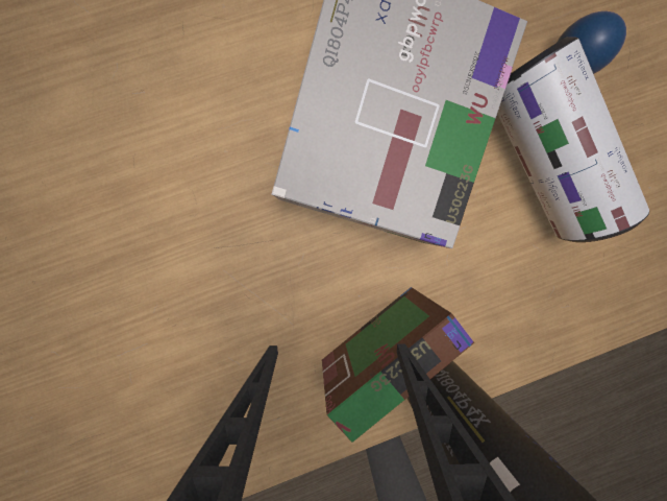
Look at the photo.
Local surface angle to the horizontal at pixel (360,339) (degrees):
90 degrees
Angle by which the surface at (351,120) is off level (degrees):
0 degrees
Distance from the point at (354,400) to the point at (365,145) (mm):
155mm
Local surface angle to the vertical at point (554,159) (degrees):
30 degrees
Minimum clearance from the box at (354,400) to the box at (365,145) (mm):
38mm
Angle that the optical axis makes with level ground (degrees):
82 degrees
